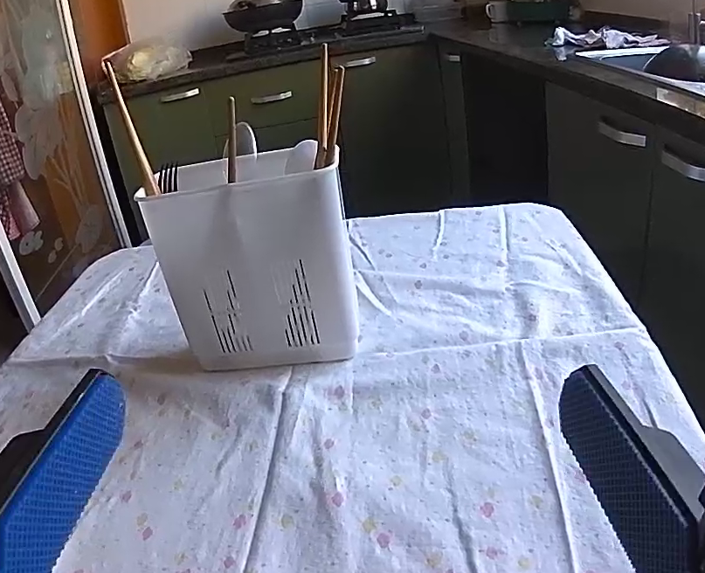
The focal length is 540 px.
(1) Tell me the distance from the viewpoint to point (262, 124). Report lengths in cm.
Solution: Approximately 192.5 cm.
(2) What is the true 3D distance from point (77, 315) to point (262, 124), in cm?
Solution: I get 152.4 cm.
(3) Guess how far point (495, 173) is from the lens. Report lengths in cm.
Solution: 155.7 cm from the camera.
(4) distance from camera to point (379, 437), in cm?
Solution: Looks like 35.4 cm.
(5) Distance from point (495, 173) to point (38, 182), in cm?
Solution: Roughly 136.1 cm.
(6) From where this photo was taken, how far away is point (38, 182), in cm?
Solution: Looks like 135.3 cm.
(7) Tell me which of point (77, 315) and point (13, 557) sits nearer to the lens.
Solution: The closer one is point (13, 557).
(8) For the log: distance between point (13, 557) and point (283, 514), in cm?
Solution: It comes to 25.6 cm.
